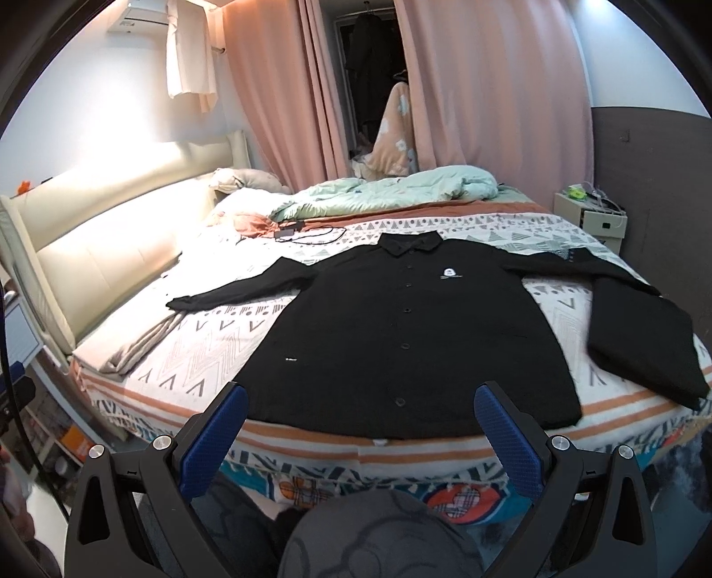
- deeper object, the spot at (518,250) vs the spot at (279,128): the spot at (279,128)
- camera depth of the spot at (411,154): 1.533 m
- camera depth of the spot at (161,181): 1.054 m
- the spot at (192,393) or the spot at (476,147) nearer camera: the spot at (192,393)
